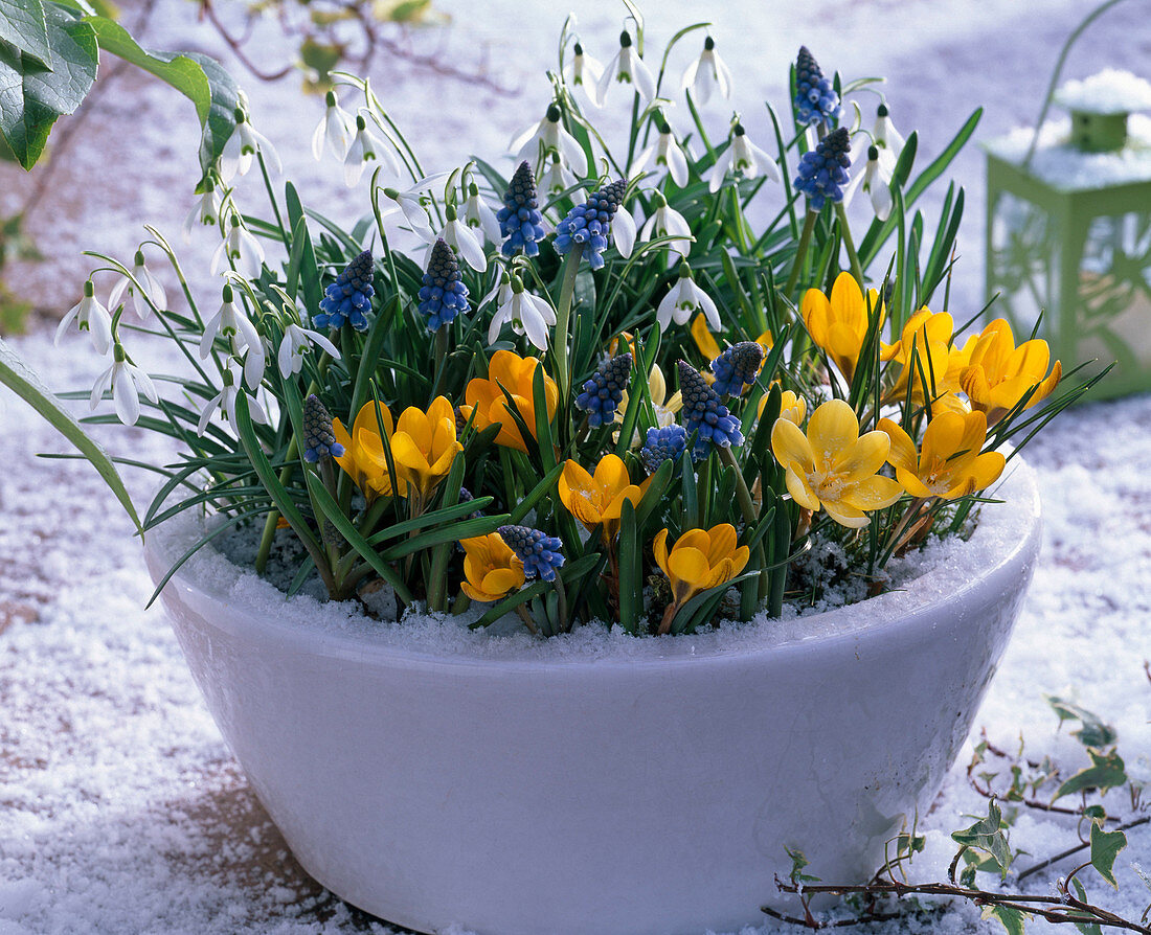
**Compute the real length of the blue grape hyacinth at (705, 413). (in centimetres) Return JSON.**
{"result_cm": 3.1}

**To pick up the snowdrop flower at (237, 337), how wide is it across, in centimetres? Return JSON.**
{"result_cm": 2.0}

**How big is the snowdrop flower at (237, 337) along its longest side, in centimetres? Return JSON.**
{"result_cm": 3.4}

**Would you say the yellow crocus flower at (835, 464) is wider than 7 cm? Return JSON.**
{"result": false}

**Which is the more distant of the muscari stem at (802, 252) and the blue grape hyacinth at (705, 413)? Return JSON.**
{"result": "muscari stem"}

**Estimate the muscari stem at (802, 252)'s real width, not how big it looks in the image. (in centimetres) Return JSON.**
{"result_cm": 0.4}

